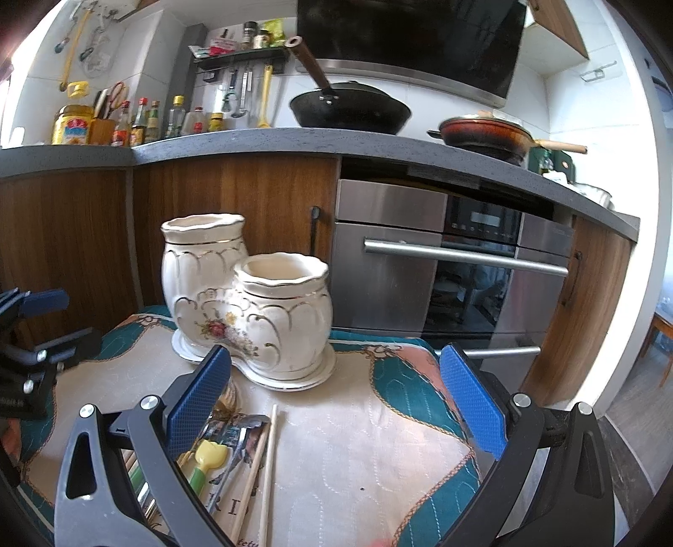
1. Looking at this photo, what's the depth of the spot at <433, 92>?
32.6 inches or so.
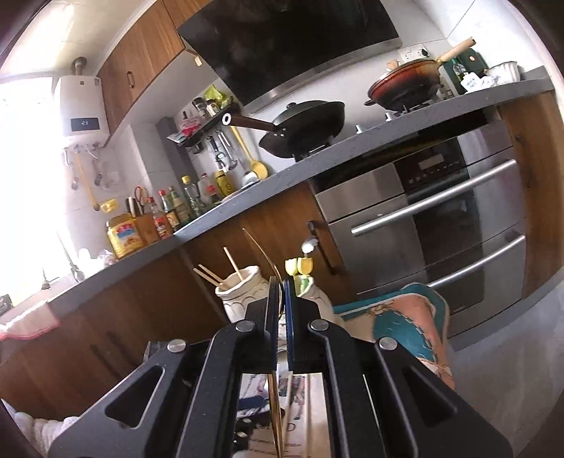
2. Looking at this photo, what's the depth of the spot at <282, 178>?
19.2 inches or so.
